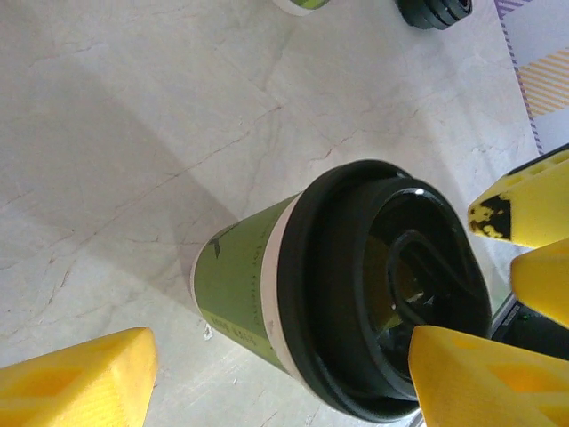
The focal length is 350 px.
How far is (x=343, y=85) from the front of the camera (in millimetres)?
297

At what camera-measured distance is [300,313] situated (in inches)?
3.81

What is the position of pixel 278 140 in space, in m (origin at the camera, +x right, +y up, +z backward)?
(-0.001, 0.053, -0.249)

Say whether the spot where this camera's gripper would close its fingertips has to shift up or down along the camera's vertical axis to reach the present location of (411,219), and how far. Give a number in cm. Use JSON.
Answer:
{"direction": "up", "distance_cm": 3.4}

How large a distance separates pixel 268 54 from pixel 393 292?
210mm

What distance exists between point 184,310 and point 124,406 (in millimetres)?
121

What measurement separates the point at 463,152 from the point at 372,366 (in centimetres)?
38.3

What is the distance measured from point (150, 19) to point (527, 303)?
23.4 cm

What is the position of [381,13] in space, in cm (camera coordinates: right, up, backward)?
(10.2, 20.0, -34.5)

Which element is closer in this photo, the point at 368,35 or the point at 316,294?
the point at 316,294

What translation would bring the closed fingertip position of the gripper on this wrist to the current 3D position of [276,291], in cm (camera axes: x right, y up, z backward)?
(-0.2, 1.2, -1.3)

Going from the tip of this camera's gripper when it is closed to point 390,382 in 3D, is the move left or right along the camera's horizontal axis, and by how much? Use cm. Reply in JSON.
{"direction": "right", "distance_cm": 2.9}

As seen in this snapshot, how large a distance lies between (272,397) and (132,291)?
0.111m

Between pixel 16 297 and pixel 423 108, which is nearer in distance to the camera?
pixel 16 297

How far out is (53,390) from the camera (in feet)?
0.239

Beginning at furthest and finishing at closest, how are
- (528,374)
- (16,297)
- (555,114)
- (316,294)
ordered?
(555,114)
(16,297)
(316,294)
(528,374)

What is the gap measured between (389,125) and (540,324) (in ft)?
0.933

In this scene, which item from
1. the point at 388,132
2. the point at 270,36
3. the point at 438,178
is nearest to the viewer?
the point at 270,36

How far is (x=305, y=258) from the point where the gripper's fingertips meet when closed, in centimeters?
2.5

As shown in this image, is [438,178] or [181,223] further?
[438,178]

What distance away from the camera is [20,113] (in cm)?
16.3

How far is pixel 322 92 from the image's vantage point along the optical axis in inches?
11.09

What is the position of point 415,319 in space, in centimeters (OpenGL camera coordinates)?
(4.2, -3.3, -10.8)

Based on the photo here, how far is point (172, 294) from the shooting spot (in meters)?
0.193

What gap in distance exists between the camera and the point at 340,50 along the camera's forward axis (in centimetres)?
30.1

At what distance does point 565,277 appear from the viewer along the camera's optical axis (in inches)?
4.06

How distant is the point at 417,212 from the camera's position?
119 millimetres
